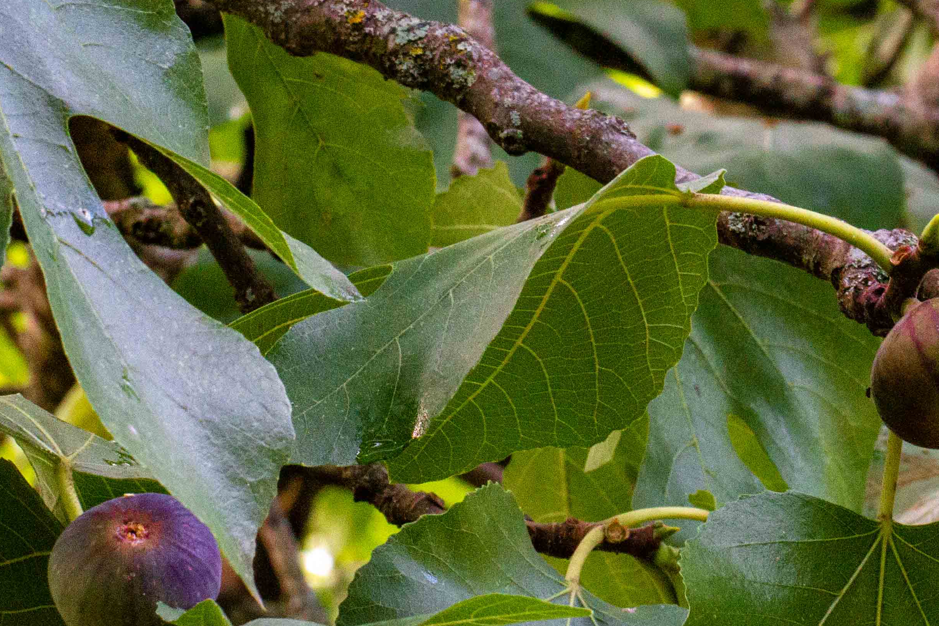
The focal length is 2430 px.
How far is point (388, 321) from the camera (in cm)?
62.7
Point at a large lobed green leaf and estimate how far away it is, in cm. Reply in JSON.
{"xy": [0, 110], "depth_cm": 56.8}
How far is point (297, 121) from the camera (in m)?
0.785
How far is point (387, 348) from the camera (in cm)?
62.3
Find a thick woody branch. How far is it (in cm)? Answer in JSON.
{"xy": [490, 100], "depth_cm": 70.1}
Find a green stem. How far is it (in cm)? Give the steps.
Location: (796, 218)
Endpoints: (680, 194), (892, 254)
Apparent size = √((892 - 680)² + (254 - 194)²) = 220 px
Real size ≈ 5.7 cm
Distance = focal length · real size / apparent size = 2430 · 5.7 / 220 = 63.0 cm
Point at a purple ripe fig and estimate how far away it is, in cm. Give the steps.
Location: (132, 572)
Endpoints: (60, 612), (208, 530)
Apparent size = √((208 - 60)² + (612 - 530)²) = 169 px
Real size ≈ 4.1 cm
Distance = focal length · real size / apparent size = 2430 · 4.1 / 169 = 59.0 cm
